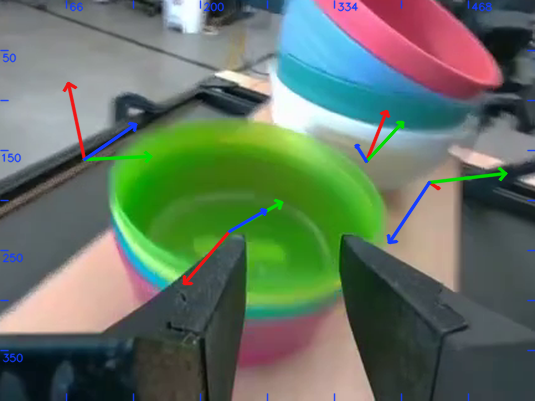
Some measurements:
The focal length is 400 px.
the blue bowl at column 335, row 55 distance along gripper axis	5.3 inches
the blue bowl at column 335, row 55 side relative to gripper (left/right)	Right
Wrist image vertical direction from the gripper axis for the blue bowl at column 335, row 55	Up
